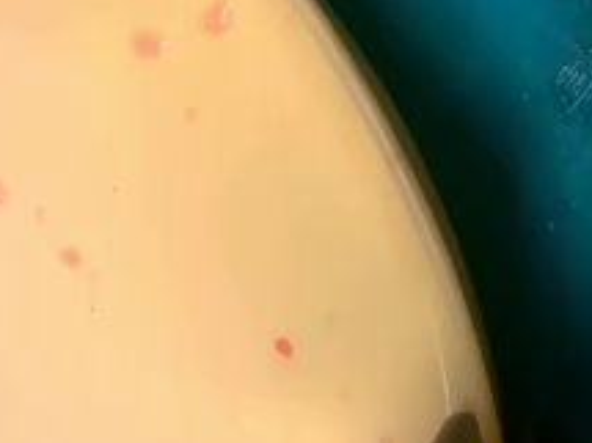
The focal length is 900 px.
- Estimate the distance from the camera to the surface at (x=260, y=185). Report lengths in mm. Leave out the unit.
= 108
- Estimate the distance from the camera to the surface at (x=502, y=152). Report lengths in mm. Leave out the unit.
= 93
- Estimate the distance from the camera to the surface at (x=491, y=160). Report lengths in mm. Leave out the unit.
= 94
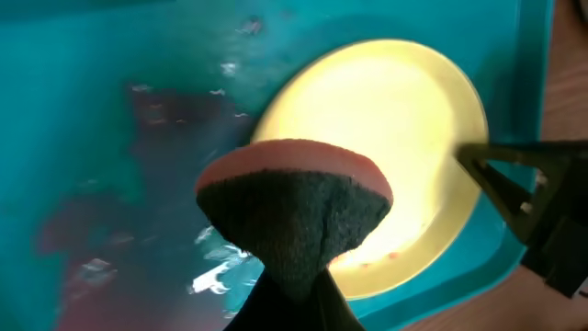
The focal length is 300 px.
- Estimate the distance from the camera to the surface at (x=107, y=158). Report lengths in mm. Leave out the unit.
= 170
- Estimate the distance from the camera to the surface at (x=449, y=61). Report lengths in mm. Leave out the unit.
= 201
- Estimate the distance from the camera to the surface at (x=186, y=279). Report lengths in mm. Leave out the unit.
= 205
